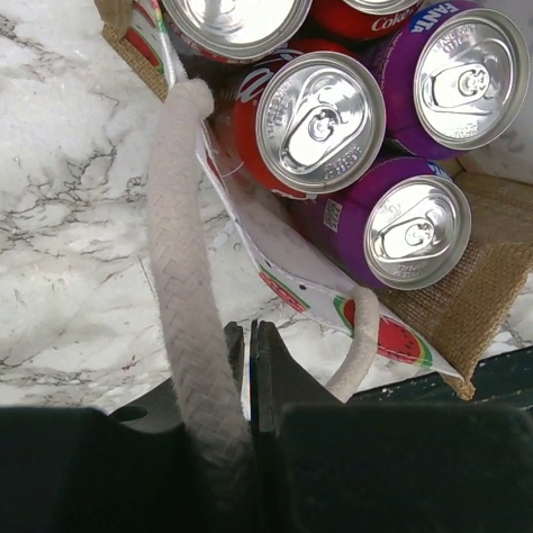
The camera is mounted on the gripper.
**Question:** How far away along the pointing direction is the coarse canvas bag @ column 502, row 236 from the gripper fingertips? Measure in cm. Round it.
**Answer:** 6 cm

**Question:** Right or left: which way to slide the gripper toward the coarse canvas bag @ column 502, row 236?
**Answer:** right

